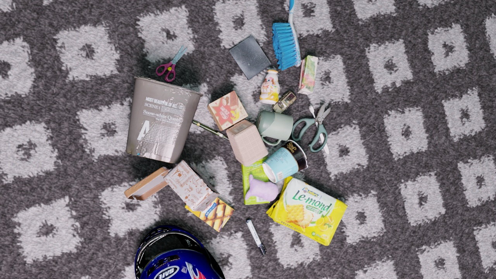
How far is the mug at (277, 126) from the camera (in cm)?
116.7
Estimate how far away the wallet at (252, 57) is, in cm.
118.4
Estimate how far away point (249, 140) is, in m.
1.075
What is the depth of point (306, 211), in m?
1.151
